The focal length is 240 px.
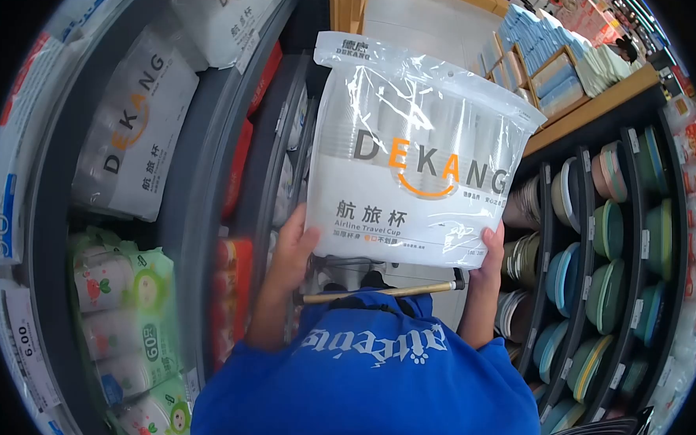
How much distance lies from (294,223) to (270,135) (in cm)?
41.6

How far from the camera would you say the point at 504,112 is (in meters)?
0.29

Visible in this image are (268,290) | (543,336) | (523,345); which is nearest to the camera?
(268,290)

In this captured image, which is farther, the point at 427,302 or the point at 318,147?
the point at 427,302

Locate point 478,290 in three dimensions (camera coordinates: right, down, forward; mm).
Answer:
(237, 130, 381)

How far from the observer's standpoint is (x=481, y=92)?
0.27 metres

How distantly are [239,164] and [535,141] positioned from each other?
138.5 cm

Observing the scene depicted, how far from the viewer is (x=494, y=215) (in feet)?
1.00

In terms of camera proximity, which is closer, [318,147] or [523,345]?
[318,147]

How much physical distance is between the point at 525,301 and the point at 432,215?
133.3 cm

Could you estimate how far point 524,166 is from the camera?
116.7 centimetres

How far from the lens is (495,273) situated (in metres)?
0.35

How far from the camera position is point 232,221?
0.63 metres

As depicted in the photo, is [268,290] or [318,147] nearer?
[318,147]

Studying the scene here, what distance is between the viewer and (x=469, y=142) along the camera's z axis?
28.5cm

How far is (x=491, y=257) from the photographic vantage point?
33.2 centimetres

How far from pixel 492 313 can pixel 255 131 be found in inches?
30.27

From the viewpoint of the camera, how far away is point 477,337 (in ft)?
1.28

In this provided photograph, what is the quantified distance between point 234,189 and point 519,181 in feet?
5.22

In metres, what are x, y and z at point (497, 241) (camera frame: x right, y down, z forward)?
(0.222, 0.033, 0.310)

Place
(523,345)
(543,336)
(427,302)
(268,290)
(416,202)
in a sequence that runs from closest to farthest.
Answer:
1. (416,202)
2. (268,290)
3. (427,302)
4. (543,336)
5. (523,345)

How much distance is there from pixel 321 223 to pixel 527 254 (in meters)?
1.42

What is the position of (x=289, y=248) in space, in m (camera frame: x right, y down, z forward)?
(-0.077, 0.041, 0.311)
